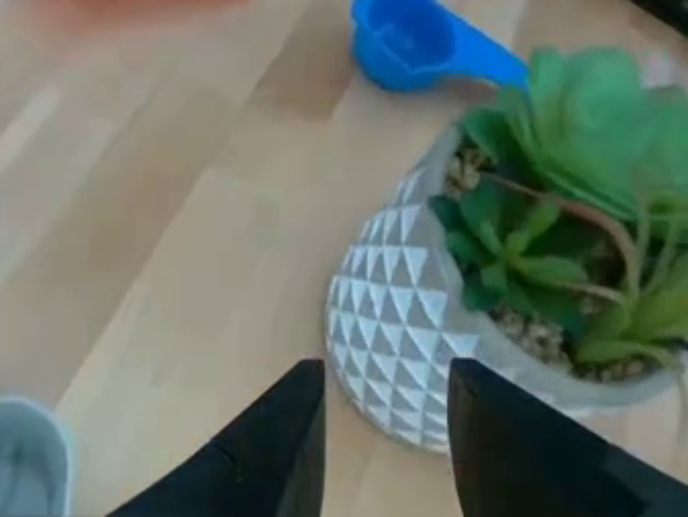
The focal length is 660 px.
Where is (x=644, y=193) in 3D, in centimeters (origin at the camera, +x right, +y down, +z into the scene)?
(10.0, -2.2, 22.4)

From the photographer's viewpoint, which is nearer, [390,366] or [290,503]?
[290,503]

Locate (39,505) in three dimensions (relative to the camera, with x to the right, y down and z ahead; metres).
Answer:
(-0.119, 0.096, 0.251)

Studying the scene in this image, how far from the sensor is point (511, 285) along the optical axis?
9.05 inches

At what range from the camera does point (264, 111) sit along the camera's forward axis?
38.9 centimetres

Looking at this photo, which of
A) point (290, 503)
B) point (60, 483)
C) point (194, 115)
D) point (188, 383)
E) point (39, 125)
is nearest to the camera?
point (290, 503)

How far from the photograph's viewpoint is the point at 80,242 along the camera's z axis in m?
0.314

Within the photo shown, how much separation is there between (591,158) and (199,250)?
195mm

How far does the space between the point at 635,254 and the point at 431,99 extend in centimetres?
25.4

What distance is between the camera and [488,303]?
228 millimetres

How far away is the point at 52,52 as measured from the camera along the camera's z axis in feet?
1.156

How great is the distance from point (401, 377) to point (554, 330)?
70 millimetres

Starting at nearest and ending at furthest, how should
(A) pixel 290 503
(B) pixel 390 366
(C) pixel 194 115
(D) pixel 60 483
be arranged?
(A) pixel 290 503, (D) pixel 60 483, (B) pixel 390 366, (C) pixel 194 115

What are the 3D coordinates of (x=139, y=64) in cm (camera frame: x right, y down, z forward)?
(-11.6, -11.0, 37.0)

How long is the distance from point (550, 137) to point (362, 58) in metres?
0.212

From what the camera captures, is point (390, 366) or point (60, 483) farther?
point (390, 366)

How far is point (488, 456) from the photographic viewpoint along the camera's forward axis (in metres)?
0.085

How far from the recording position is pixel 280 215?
0.364m

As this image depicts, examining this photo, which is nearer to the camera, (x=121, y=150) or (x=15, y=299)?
(x=15, y=299)

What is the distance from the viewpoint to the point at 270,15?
42.3cm

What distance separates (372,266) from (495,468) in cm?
19.8

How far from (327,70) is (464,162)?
0.196 metres

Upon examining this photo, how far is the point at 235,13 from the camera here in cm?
41.3
